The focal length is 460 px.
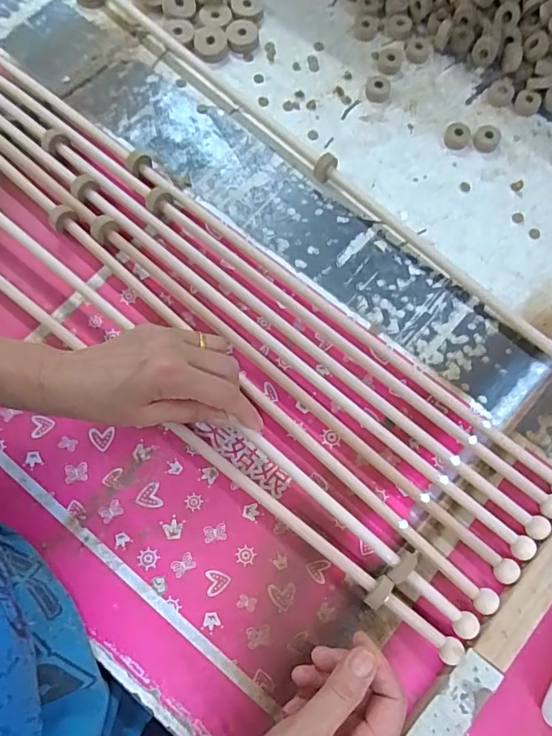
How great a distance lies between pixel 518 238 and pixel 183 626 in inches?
18.26

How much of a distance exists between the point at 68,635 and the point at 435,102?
604 mm

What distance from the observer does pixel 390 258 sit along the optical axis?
0.46 meters

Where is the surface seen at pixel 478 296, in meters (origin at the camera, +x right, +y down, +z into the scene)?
(0.190, -0.064, 0.440)

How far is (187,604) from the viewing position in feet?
1.14

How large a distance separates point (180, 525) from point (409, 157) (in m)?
0.42

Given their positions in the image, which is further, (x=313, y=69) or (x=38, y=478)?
(x=313, y=69)

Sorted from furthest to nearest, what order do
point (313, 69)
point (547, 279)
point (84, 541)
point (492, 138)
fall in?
1. point (313, 69)
2. point (492, 138)
3. point (547, 279)
4. point (84, 541)

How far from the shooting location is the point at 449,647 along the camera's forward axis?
30.9 centimetres

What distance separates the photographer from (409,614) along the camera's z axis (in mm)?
321

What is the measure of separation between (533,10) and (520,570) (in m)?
0.56

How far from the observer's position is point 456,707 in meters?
0.30

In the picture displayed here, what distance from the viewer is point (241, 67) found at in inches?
21.61

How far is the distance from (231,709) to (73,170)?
501 millimetres

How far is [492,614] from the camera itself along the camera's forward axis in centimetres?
32.4

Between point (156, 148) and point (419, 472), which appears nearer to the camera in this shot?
point (419, 472)

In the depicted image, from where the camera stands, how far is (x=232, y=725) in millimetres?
312

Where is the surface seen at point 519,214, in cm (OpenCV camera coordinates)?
(23.9, -14.6, 47.0)

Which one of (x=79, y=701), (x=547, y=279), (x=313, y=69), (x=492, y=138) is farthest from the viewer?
(x=313, y=69)

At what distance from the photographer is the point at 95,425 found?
401 mm

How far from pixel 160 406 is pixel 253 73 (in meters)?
0.39

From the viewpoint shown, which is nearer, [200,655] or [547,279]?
[200,655]

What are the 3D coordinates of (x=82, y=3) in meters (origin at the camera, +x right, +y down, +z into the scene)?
(-0.210, -0.392, 0.587)
